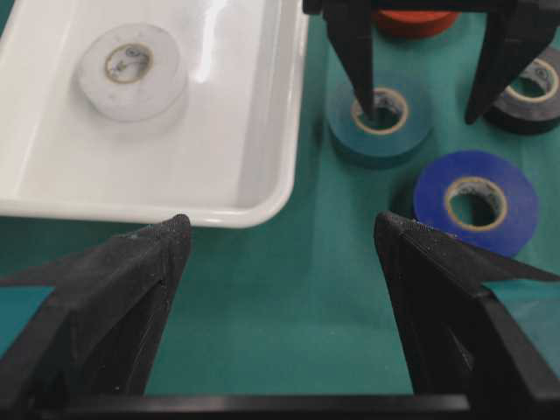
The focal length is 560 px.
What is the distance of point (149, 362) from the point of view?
0.435 ft

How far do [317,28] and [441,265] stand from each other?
347 mm

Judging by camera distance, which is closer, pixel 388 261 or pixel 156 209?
pixel 388 261

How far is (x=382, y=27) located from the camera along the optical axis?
42.0 cm

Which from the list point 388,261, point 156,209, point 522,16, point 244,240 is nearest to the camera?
point 388,261

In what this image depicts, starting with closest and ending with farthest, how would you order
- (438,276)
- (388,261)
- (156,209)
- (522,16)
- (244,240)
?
(438,276)
(388,261)
(522,16)
(156,209)
(244,240)

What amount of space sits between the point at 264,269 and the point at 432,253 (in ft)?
0.774

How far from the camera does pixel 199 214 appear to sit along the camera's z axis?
32.5 centimetres

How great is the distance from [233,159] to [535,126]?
0.202m

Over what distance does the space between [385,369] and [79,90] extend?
0.982 feet

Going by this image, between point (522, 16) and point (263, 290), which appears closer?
point (522, 16)

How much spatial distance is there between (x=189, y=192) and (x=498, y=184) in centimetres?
20.0

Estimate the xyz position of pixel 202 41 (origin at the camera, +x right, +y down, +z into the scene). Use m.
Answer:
(-0.055, -0.128, 0.435)

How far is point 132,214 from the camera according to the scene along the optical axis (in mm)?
329

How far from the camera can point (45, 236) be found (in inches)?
14.83

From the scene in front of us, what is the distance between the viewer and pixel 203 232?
0.367 meters

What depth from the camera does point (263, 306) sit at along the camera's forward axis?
1.124 ft

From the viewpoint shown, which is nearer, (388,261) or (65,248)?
(388,261)

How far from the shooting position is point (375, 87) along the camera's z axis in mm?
385

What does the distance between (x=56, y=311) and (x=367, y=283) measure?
0.271 meters

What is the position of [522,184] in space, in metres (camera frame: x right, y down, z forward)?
(0.153, -0.013, 0.341)

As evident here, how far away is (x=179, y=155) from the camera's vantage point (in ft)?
1.290

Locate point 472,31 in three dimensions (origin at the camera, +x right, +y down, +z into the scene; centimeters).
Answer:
(14.9, -13.0, 41.5)
